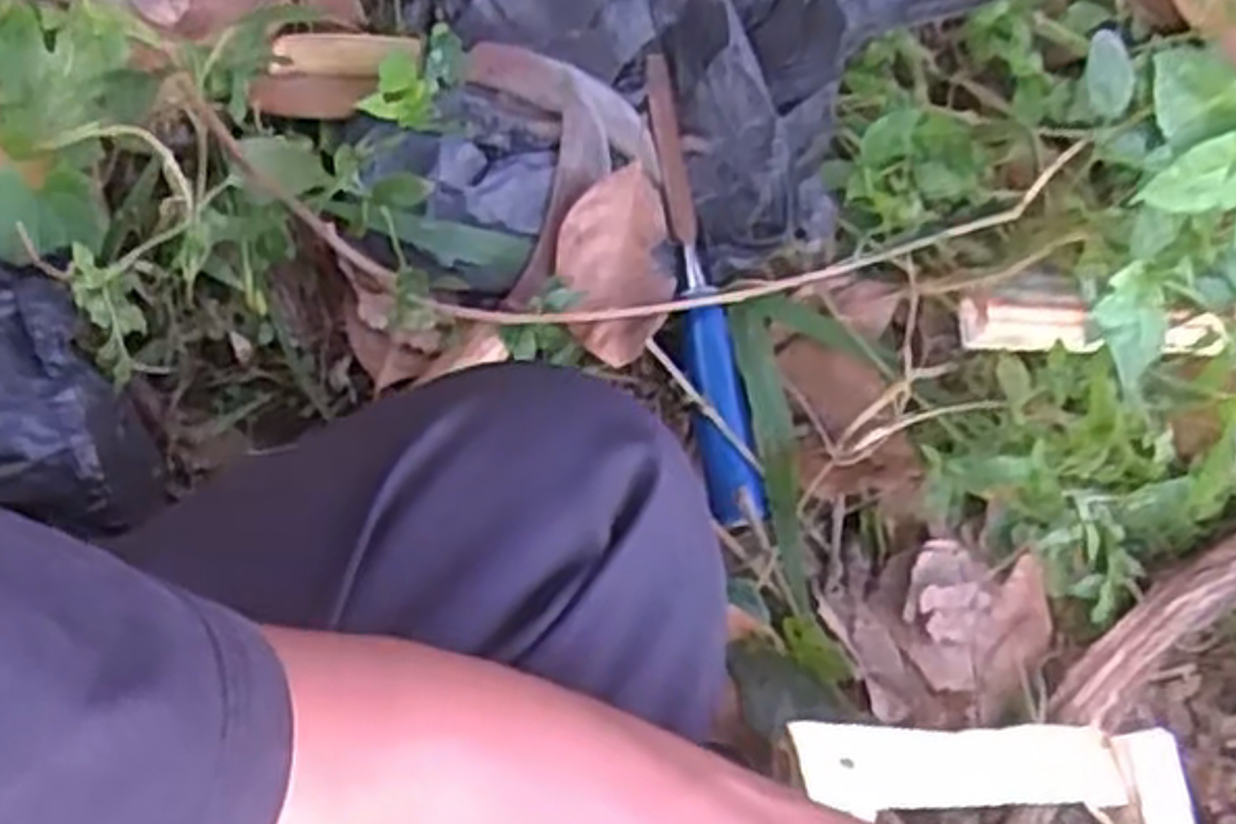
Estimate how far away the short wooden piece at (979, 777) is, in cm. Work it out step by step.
Edges: (797, 770), (1121, 775)
Actual size ≈ 11.7 cm
Apparent size = sqrt((1121 - 797)^2 + (775 - 770)^2) = 324 px
Focal length ≈ 1350 px
Distance = focal length * actual size / apparent size = 1350 * 11.7 / 324 = 48.7 cm
